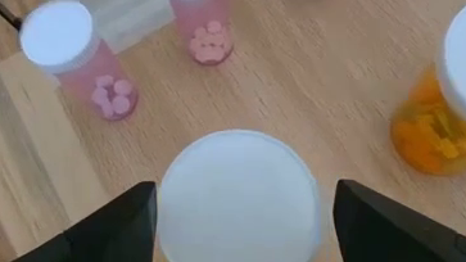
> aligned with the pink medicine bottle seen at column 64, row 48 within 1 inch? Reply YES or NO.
NO
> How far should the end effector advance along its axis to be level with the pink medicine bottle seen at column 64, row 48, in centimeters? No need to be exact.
4 centimeters
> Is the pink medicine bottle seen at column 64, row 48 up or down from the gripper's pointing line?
up
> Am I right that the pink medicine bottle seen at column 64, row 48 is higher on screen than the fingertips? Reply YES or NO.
YES
